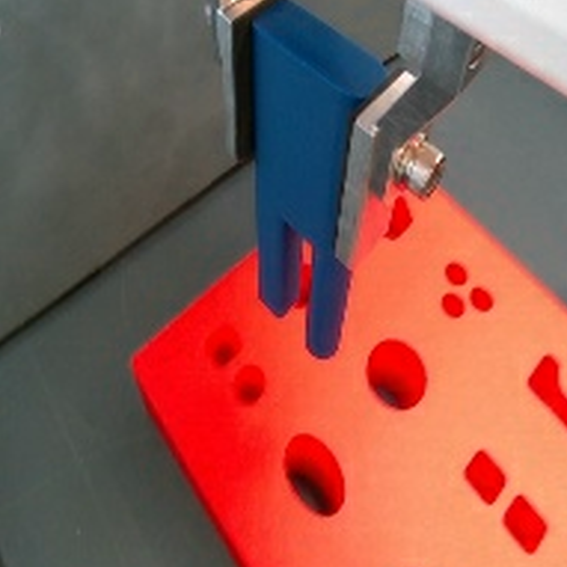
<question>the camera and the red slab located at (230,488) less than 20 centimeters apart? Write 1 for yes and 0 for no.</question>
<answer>0</answer>
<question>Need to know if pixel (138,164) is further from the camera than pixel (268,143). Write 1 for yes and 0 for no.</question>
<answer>1</answer>
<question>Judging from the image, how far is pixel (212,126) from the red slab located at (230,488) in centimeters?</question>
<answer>~23.5 centimeters</answer>
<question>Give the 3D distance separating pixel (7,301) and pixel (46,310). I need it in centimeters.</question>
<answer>~2.7 centimeters</answer>
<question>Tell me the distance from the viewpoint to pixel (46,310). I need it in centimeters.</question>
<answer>~34.3 centimeters</answer>
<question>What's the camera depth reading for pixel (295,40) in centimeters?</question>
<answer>~12.9 centimeters</answer>
